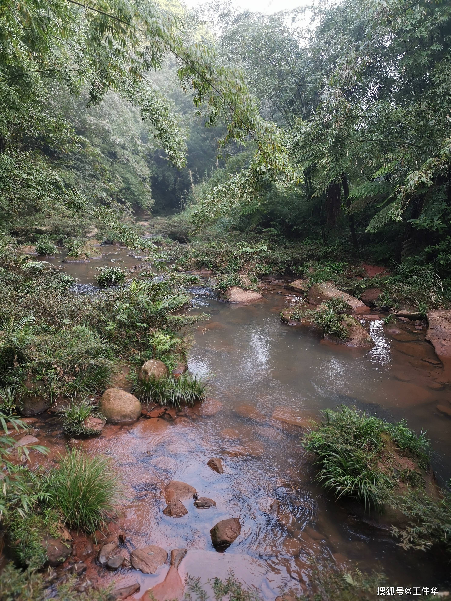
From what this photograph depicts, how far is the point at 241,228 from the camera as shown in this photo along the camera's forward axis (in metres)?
16.5

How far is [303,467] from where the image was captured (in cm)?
352

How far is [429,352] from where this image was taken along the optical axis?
6.38m

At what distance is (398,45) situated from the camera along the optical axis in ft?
29.0

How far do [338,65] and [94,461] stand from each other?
11.4m

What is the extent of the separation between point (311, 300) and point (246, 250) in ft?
11.9

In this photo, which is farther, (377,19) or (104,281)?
(104,281)

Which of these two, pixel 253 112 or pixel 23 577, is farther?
pixel 253 112

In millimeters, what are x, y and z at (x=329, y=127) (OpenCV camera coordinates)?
(3081, -5147, 8742)

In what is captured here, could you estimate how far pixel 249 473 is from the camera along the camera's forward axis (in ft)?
11.2

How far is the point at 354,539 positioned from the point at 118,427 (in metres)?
2.93

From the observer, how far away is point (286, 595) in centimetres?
220

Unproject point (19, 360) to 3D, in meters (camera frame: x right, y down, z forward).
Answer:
(-2.88, 0.83, 4.11)

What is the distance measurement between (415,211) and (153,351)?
9.49 metres

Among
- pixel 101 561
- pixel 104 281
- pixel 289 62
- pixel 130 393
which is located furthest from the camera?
pixel 289 62

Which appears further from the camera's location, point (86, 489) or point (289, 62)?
point (289, 62)

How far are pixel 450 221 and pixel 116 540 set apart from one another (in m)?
9.92

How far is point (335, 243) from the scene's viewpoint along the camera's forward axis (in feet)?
39.9

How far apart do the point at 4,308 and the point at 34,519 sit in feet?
12.7

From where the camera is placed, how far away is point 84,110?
16.5 m

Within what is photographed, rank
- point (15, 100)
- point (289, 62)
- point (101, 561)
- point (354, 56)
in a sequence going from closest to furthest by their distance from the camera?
point (101, 561)
point (15, 100)
point (354, 56)
point (289, 62)

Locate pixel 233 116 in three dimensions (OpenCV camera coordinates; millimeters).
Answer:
(96, -2270, 3627)

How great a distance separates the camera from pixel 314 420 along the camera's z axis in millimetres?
4215
